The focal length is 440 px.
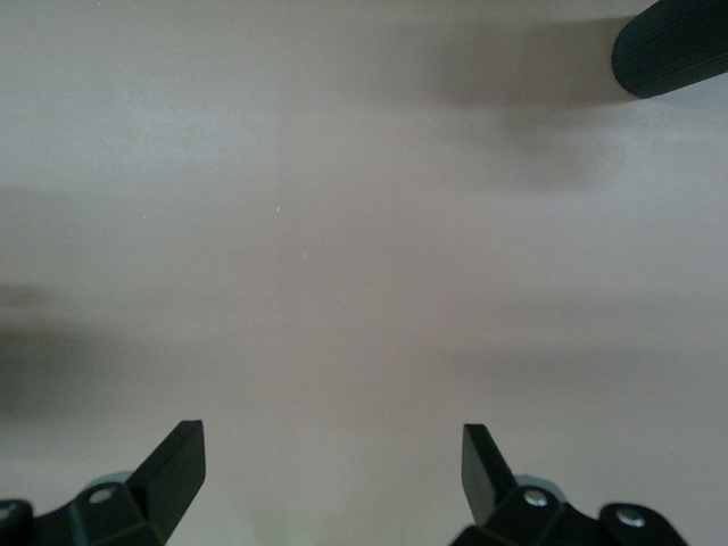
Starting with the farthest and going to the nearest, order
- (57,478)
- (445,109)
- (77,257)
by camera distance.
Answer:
(57,478), (77,257), (445,109)

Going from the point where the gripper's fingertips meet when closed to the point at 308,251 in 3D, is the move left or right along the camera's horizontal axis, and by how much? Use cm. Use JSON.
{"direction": "left", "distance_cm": 6.5}

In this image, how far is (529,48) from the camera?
1.720ft

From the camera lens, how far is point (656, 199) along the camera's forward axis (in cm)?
55.4

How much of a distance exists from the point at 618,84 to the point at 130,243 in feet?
2.12

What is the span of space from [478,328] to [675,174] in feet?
1.02

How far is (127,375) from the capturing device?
61.1cm

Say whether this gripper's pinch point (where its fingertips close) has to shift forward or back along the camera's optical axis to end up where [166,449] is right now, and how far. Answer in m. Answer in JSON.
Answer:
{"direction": "back", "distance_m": 0.035}

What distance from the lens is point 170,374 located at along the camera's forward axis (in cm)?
61.0

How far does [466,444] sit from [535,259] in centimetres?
47.5

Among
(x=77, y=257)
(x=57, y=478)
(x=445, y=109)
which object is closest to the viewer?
(x=445, y=109)

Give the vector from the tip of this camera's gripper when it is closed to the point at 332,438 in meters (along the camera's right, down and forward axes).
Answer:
(-0.038, 0.173, 0.460)

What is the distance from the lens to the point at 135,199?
1.854 feet

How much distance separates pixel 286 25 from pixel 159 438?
1.903 feet

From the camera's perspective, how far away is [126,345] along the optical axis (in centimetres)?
60.2

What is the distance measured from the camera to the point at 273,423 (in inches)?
24.45

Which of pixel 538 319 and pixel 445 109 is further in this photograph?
pixel 538 319

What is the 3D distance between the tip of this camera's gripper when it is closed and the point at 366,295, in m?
0.42

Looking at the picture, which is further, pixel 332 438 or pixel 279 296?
pixel 332 438

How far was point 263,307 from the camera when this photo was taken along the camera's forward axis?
0.59m

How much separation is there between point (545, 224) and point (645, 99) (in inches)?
7.46

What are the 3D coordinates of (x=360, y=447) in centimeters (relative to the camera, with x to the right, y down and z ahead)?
(-1.0, 24.6, 62.5)

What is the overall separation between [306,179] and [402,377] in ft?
0.96

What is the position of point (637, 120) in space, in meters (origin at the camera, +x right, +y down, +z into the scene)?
(0.333, -0.191, 0.537)

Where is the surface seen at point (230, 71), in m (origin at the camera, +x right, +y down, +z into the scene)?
(-0.167, -0.249, 0.534)

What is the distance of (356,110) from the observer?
1.773 feet
